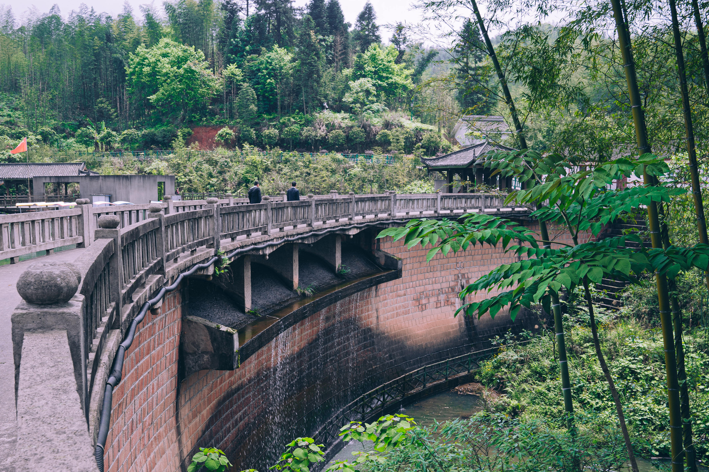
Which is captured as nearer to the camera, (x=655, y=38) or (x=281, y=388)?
(x=655, y=38)

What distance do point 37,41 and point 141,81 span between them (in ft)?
78.7

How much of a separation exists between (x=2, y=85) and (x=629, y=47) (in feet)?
249

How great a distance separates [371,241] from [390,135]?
27.0m

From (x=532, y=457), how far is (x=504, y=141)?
4.46 meters

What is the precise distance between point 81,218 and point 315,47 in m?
48.0

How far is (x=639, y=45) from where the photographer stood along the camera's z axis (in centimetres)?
675

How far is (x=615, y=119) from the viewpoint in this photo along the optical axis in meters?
7.87

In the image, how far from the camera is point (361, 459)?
785cm

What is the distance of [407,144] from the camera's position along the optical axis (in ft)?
146

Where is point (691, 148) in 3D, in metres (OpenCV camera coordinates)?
(3.14, -0.81, 5.41)

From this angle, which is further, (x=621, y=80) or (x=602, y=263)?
(x=621, y=80)

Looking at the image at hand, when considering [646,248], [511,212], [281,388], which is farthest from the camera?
[511,212]

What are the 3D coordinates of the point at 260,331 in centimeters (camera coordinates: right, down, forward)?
(-180, 183, 1018)

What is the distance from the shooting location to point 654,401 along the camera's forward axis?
1359 centimetres

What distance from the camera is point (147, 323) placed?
21.7 feet

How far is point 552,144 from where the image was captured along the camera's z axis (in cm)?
806

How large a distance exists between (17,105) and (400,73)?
140 ft

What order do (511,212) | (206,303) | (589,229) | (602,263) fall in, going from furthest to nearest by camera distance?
(511,212)
(206,303)
(589,229)
(602,263)

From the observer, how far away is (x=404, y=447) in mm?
7220

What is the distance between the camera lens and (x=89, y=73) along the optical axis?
66265 millimetres

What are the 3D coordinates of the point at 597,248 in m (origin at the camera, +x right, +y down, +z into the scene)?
(1.62, 0.09, 3.79)

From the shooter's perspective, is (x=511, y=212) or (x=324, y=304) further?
(x=511, y=212)
